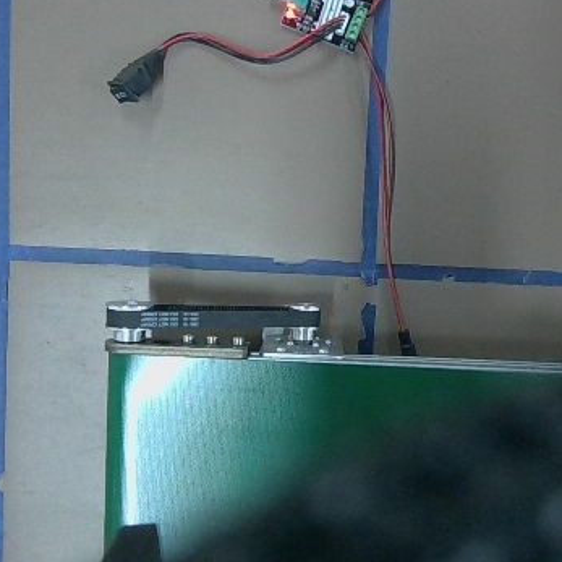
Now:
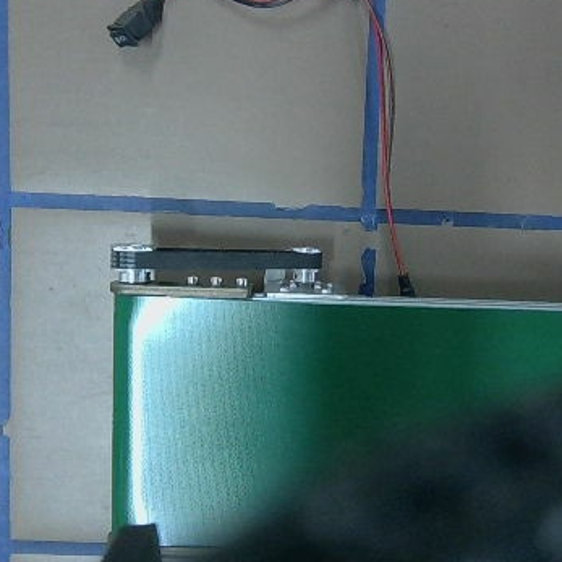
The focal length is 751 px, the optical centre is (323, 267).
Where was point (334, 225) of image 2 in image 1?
[334, 280]
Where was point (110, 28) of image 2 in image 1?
[111, 84]
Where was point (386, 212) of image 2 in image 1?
[386, 267]
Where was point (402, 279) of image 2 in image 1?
[402, 335]
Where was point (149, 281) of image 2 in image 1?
[144, 339]
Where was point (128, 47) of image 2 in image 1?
[128, 103]
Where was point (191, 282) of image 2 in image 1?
[187, 341]
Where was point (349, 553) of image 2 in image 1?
moved
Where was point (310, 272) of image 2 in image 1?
[308, 330]
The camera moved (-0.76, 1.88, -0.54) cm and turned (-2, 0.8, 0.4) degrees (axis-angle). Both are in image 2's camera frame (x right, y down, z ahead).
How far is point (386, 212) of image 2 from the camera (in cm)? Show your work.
Match in image 1: (386, 267)
Lens distortion: small
With the camera's turn undone = (386, 267) rotated by (2, -0.8, -0.4) degrees = (375, 240)
Shift in y = 240 - 212 = 28 px
Pixels from centre = 240 - 267 = -27 px
Depth = (focal length × move down - pixels from centre × move ahead) / shift = (751 × 1.88 - (-27) × (-0.54)) / 28 = (1411.88 - 14.58) / 28 = 1397.3 / 28 = 49.9 cm
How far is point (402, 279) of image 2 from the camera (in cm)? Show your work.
Match in image 1: (402, 335)
Lens distortion: small
With the camera's turn undone = (402, 335) rotated by (2, -0.8, -0.4) degrees = (392, 308)
Shift in y = 308 - 279 = 29 px
Pixels from centre = 308 - 267 = 41 px
Depth = (focal length × move down - pixels from centre × move ahead) / shift = (751 × 1.88 - 41 × (-0.54)) / 29 = (1411.88 - (-22.14)) / 29 = 1434.02 / 29 = 49.4 cm
